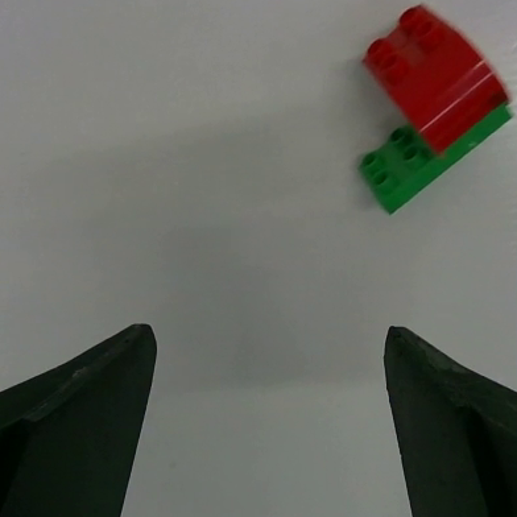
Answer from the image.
In image coordinates where y increases downward, which object has the smaller y value: the green lego at (426, 165) or the red lego at (431, 70)?
The red lego
With pixel rows counted downward from the top edge, which has the larger row number, the green lego at (426, 165) or the red lego at (431, 70)?
The green lego
Suppose the image were accidentally flipped left-to-right. On which side of centre would the green lego at (426, 165) then be, left or right?
Left
